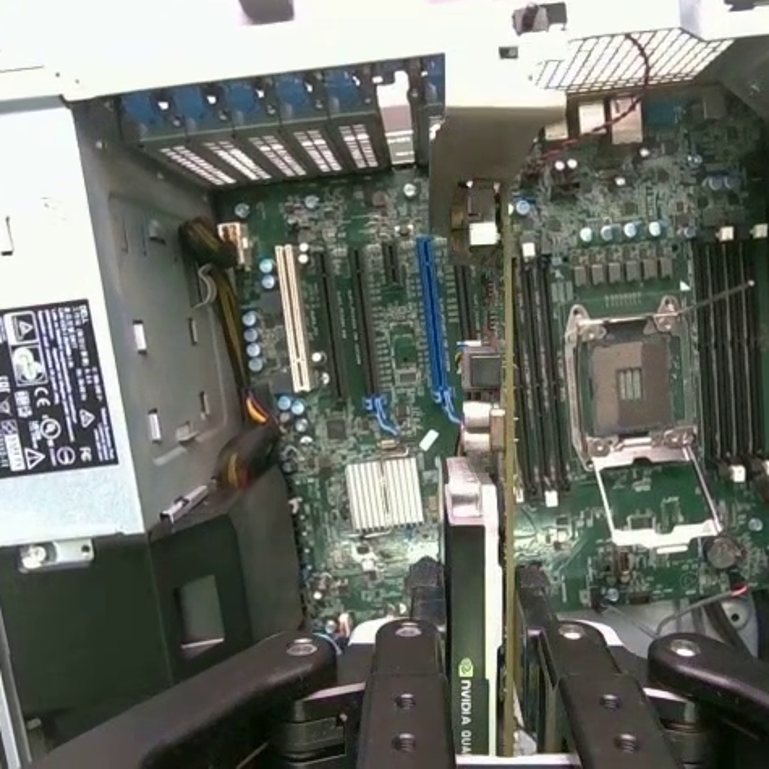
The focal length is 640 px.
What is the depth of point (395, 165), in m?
0.373
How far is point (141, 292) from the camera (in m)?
0.273
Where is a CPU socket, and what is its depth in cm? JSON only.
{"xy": [627, 412], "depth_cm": 39.2}
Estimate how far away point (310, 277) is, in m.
0.380
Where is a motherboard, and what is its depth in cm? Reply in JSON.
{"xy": [641, 282], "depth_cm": 38.5}
